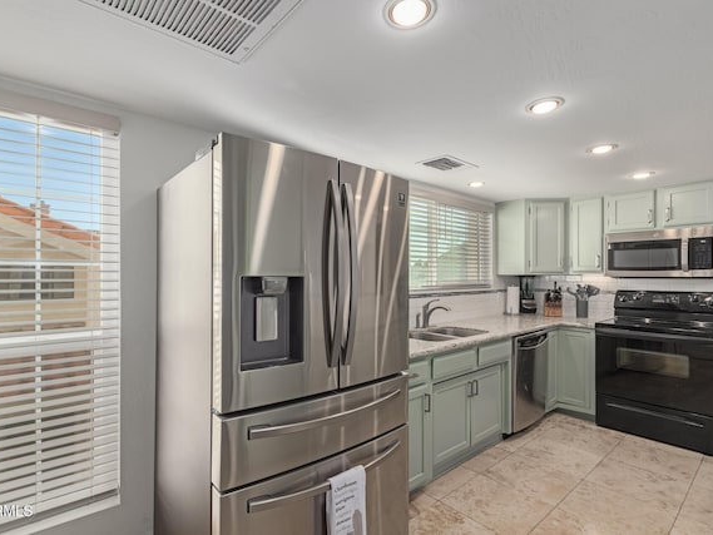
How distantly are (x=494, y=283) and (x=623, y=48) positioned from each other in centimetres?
322

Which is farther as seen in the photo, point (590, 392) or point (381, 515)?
point (590, 392)

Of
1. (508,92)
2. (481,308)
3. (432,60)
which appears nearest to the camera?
(432,60)

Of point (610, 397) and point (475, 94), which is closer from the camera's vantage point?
point (475, 94)

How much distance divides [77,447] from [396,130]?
224cm

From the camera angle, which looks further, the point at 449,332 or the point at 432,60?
the point at 449,332

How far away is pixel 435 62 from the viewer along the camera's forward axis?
1.44 meters

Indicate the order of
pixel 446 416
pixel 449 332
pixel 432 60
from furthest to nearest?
pixel 449 332 > pixel 446 416 > pixel 432 60

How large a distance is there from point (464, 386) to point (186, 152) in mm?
2324

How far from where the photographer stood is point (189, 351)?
4.95ft

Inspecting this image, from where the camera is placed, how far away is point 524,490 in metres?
2.46

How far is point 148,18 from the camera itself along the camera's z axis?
3.81 ft

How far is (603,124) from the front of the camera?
205cm

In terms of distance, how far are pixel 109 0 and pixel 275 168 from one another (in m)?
0.66

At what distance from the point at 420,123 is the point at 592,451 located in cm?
281

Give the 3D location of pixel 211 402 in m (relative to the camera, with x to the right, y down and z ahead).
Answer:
(-0.52, 0.48, 1.34)

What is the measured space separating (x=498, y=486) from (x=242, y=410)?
6.52 feet

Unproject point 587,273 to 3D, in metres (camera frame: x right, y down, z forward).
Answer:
(2.39, 0.07, 4.05)

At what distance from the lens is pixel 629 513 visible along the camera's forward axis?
7.39ft

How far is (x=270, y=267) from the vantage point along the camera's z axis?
139 cm

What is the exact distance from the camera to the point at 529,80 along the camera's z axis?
1.59m

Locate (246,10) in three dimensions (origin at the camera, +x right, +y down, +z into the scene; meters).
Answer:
(-0.33, -0.77, 1.14)

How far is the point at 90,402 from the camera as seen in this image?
1.77 m
